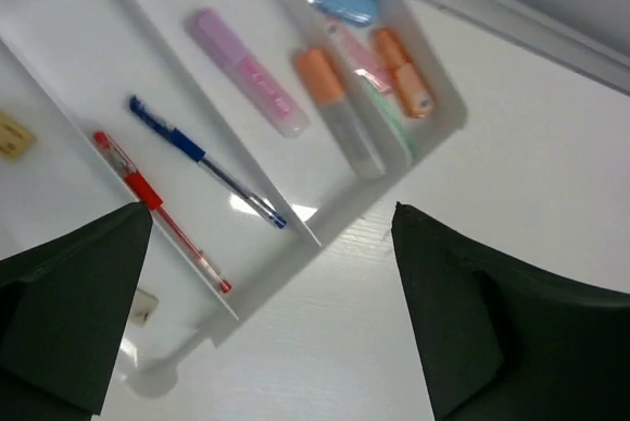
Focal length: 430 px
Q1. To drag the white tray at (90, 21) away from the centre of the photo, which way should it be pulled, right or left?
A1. left

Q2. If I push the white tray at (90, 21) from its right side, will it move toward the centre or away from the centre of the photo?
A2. away from the centre

